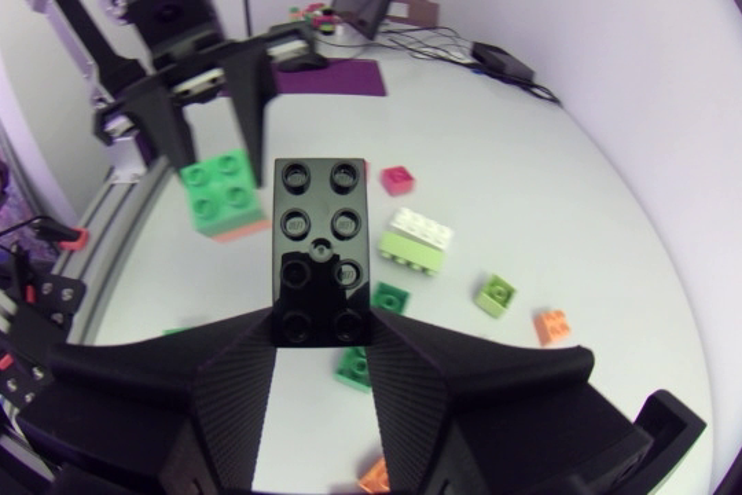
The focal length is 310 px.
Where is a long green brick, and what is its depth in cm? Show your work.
Position in the image: (407, 252)
Endpoints: (381, 241), (440, 265)
Size in pixels = sqrt((440 - 381)**2 + (265 - 241)**2) = 64 px
Actual size ~ 6.1 cm
Distance from the camera = focal length * actual size / size in pixels = 310 * 6.1 / 64 = 29.5 cm
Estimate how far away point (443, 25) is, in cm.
161.6
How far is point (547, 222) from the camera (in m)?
0.357
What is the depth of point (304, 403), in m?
0.225
